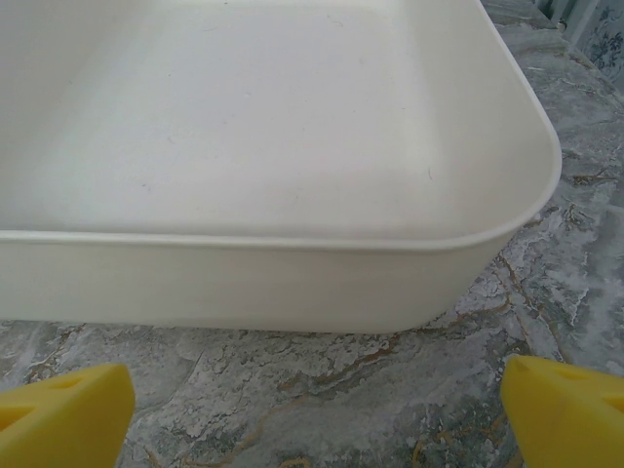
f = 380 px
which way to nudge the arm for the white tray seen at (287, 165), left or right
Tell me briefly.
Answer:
Left.
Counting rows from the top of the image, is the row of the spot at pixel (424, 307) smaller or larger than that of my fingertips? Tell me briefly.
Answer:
The row number is smaller for the spot at pixel (424, 307).
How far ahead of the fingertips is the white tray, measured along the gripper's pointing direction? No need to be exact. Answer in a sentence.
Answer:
That'd be 15 centimetres.
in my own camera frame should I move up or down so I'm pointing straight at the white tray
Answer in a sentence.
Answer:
Nudge it up.
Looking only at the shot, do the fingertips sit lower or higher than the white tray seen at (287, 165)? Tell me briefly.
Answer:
In the shot, the fingertips appear lower than the white tray seen at (287, 165).
